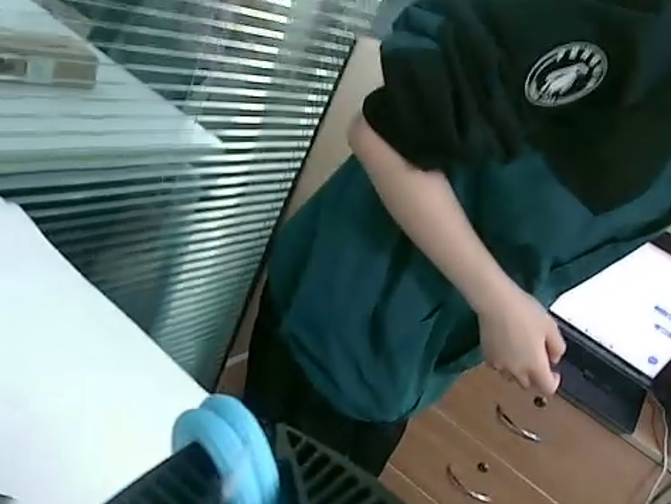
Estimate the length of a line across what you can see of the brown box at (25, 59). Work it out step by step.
Actual size ≈ 5.6 cm
Edge pixels: (24, 83), (28, 31)
Size in the image = sqrt((28 - 24)^2 + (83 - 31)^2) = 52 px
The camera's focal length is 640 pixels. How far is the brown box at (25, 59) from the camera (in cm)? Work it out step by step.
Distance = focal length * actual size / size in the image = 640 * 5.6 / 52 = 68.9 cm
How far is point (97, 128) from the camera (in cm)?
82.0
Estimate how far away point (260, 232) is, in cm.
119.8
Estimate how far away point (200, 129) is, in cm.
93.9
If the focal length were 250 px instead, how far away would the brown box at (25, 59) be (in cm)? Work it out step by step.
Distance = focal length * actual size / size in the image = 250 * 5.6 / 52 = 26.9 cm
